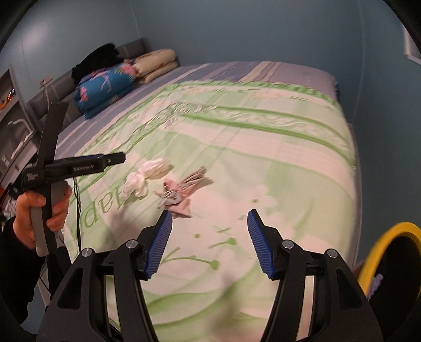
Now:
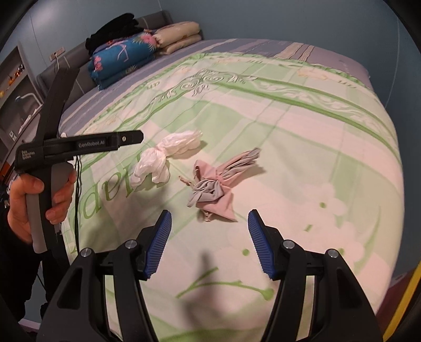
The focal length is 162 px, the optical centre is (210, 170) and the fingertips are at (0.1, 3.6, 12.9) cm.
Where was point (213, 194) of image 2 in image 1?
[175, 200]
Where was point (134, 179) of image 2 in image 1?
[123, 195]
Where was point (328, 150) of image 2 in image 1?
[265, 160]
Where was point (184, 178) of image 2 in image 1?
[158, 192]
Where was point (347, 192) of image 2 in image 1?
[279, 189]
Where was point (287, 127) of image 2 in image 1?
[234, 147]
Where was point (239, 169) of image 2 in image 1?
[193, 181]
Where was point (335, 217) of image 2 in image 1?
[266, 208]
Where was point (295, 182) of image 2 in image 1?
[235, 187]
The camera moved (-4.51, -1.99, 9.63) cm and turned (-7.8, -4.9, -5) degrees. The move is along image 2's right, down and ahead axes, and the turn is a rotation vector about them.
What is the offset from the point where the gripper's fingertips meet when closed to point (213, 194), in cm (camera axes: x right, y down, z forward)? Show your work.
In image 1: (175, 200)
Lens distortion: too large to triangulate
Estimated depth: about 19.2 cm
Right of the camera = (x - centre x) * depth / focal length = (213 - 210) * 19.2 / 162 = 0.4 cm
Down from the camera = (y - centre y) * depth / focal length = (194 - 170) * 19.2 / 162 = 2.8 cm
Offset = (right, down, depth) - fingertips = (0.4, 2.8, 19.2) - (0.1, 3.6, 12.9) = (0.3, -0.8, 6.3) cm
Between the fingers? no
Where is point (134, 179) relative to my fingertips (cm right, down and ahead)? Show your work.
In image 1: (123, 195)
Lens distortion: too large to triangulate
Estimated depth: about 24.1 cm
Right of the camera: about -12.2 cm
Down from the camera: about 1.3 cm
Offset = (right, down, depth) - fingertips = (-12.2, 1.3, 24.1) - (0.1, 3.6, 12.9) = (-12.3, -2.3, 11.2) cm
Between the fingers? no
